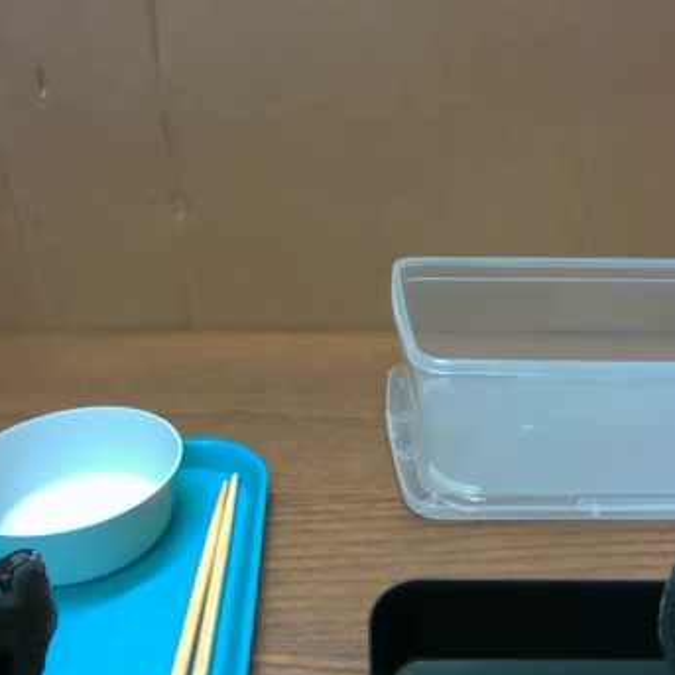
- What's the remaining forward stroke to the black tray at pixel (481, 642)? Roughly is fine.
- About 0.14 metres.
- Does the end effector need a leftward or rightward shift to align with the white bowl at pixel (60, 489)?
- Left, I think.
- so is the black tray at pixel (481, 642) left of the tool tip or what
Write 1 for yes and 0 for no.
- 0
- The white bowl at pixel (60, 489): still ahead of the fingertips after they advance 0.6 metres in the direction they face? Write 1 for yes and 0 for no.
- 0
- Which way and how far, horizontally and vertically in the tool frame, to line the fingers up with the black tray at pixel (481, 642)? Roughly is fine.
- Go 0.06 metres right and 0.17 metres down.
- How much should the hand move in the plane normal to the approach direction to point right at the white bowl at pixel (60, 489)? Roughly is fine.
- It's 0.18 metres left and 0.17 metres down.
